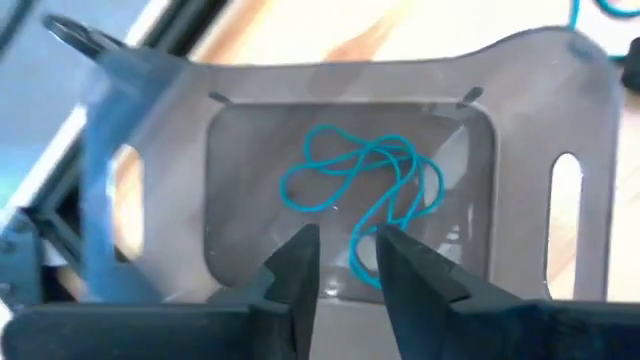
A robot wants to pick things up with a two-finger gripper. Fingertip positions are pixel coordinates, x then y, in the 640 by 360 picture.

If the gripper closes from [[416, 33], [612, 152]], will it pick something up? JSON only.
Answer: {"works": true}

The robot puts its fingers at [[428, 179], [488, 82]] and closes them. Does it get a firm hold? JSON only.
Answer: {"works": false, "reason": "finger_hits_object"}

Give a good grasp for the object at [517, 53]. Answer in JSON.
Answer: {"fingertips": [[466, 112], [524, 8]]}

